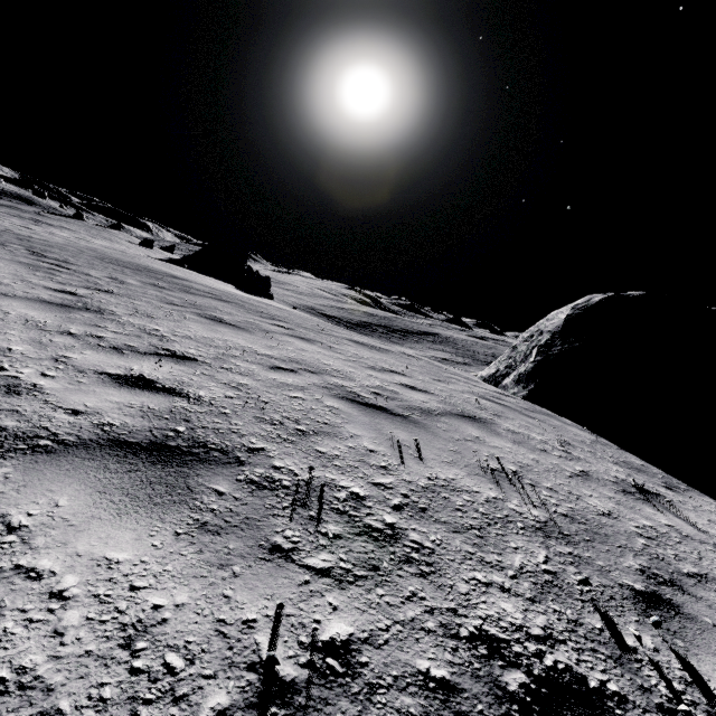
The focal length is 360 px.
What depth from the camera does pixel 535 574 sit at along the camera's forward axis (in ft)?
6.85

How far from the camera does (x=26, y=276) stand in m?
6.11

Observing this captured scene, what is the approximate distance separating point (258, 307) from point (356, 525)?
10517mm

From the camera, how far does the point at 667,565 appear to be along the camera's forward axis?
2.67m

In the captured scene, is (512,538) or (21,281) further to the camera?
(21,281)

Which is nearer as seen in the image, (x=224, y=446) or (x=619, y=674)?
(x=619, y=674)

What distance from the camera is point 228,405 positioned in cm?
310

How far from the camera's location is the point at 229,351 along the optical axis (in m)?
4.97

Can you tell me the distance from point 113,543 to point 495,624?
1680 mm

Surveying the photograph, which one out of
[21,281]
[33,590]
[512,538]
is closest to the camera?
[33,590]

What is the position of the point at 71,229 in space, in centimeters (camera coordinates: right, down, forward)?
(-2547, -1137, 3178)

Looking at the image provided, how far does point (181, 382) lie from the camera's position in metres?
3.33

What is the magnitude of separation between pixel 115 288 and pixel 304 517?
779 centimetres

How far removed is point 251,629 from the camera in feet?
4.13

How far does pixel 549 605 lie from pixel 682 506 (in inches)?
149

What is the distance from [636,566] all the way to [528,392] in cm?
837

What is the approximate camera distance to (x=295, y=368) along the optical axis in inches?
201

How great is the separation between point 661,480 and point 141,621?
7.21 meters

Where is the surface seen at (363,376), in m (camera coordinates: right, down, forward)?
(0.08, 0.30, 5.85)

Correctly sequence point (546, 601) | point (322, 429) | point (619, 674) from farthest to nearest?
point (322, 429)
point (546, 601)
point (619, 674)

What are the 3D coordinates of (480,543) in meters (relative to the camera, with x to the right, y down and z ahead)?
(0.76, 1.15, 2.23)

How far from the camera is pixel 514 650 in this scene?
59.6 inches

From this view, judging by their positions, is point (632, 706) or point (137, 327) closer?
point (632, 706)
